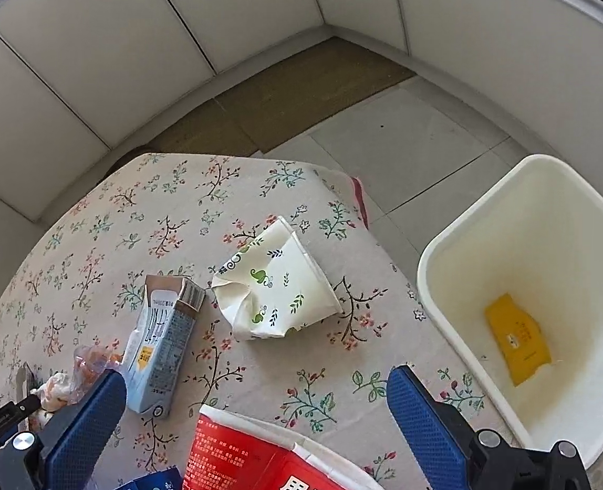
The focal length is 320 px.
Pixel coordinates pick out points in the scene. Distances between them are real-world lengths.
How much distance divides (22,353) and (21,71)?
0.752 m

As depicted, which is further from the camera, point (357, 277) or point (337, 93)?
point (337, 93)

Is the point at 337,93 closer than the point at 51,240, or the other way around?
the point at 51,240

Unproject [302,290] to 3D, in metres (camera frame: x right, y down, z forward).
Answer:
(0.001, 0.030, 0.212)

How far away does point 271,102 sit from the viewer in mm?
855

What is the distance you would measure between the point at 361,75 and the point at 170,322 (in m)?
0.841

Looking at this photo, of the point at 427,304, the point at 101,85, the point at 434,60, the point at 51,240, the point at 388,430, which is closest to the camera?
the point at 388,430

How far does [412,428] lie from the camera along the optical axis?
0.281ft

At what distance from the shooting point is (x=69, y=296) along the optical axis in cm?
32.4

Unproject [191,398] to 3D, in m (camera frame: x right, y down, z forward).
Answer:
(-0.087, 0.124, 0.230)

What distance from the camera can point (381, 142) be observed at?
673 mm

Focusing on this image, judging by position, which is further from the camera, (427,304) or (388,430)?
(427,304)

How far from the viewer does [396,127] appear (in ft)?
2.245

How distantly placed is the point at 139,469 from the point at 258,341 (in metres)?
0.163

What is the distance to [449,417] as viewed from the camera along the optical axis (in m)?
0.076

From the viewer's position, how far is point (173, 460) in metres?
0.205

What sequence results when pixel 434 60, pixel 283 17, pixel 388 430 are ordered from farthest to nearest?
pixel 283 17 > pixel 434 60 > pixel 388 430

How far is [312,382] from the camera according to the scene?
0.216 metres

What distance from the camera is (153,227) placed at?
1.131 feet

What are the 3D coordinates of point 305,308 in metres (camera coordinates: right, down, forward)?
(0.003, 0.041, 0.210)

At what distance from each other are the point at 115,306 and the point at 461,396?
33.4 cm

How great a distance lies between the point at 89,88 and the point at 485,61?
959mm

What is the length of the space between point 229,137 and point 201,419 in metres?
0.771
